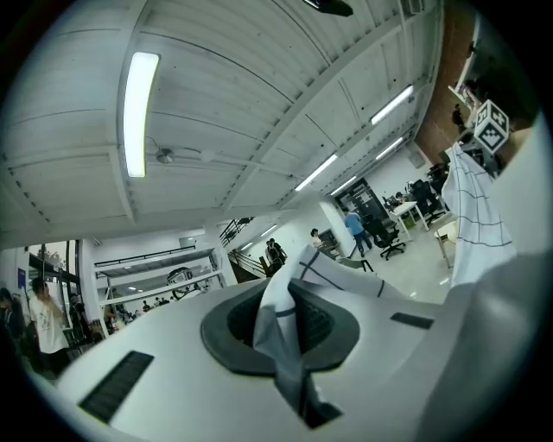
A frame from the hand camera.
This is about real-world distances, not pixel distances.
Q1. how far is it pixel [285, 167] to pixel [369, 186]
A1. 4.37 meters

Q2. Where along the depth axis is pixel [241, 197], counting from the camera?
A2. 3.06 meters

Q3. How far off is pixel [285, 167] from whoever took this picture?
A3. 2.72 meters

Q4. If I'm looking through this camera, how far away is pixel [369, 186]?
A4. 4.77 meters

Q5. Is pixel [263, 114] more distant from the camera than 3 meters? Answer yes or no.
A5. no

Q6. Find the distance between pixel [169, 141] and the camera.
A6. 1.17 meters

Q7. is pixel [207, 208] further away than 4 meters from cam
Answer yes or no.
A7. no

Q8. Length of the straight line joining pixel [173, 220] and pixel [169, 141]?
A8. 1.59 meters

